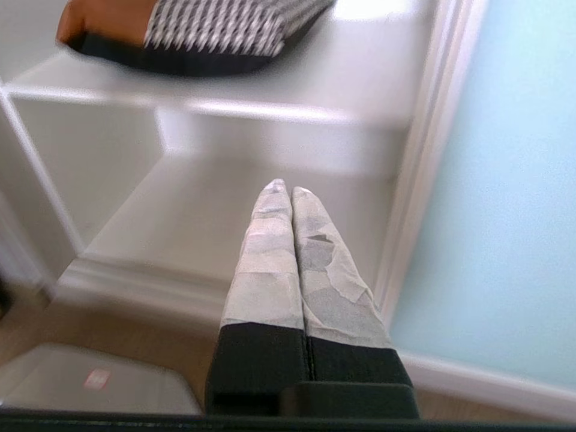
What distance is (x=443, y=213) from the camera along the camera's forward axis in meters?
0.56

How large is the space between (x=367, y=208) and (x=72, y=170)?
2.504 ft

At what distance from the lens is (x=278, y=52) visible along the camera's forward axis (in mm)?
540

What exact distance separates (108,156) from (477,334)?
3.147 ft

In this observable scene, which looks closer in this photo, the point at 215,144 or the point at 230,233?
the point at 230,233

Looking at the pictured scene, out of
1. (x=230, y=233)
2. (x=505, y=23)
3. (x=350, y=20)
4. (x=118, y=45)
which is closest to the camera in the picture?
(x=505, y=23)

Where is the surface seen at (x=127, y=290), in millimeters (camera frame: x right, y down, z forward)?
(-401, 186, 934)

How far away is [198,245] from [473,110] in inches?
29.22

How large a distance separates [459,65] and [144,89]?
48.8 cm

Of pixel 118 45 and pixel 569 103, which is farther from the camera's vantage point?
pixel 118 45

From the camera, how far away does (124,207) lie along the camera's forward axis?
112.4 cm

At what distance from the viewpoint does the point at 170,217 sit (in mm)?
1091

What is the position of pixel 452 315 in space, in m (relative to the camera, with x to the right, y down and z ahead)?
(0.281, 0.173, 0.692)

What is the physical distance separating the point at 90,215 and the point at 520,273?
0.97 metres

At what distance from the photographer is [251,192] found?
1.14m

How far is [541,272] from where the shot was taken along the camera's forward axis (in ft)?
1.93

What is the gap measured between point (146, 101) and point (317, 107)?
0.28 meters

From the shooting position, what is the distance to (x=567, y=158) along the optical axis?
46.8 cm

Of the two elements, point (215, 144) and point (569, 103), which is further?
point (215, 144)

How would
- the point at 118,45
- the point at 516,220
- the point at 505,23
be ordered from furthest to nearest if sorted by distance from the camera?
the point at 118,45 → the point at 516,220 → the point at 505,23

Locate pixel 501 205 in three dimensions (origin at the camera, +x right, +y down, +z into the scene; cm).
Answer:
(27.6, -1.3, 52.8)

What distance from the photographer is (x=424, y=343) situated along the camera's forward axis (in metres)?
0.76

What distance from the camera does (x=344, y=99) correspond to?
602 mm
